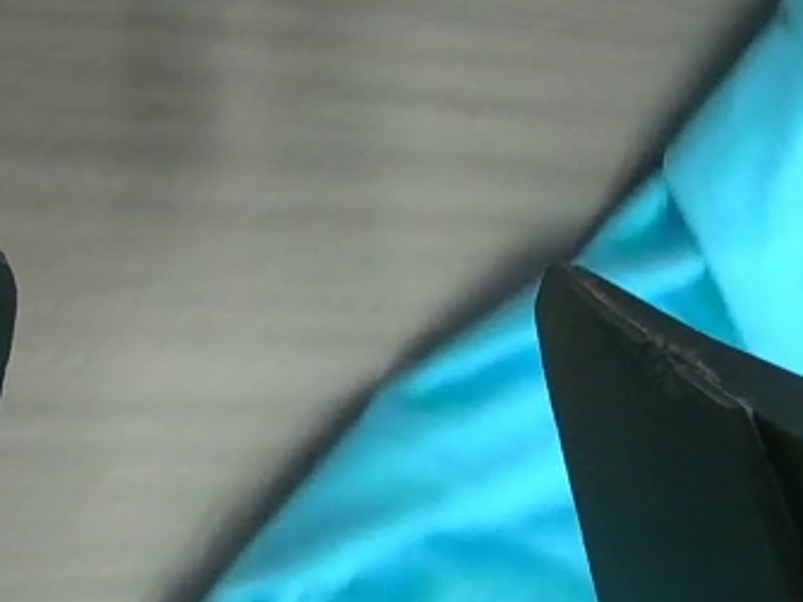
Prompt: Which direction, left or right, aligns the end effector with the turquoise cloth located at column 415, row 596?
Response: Right

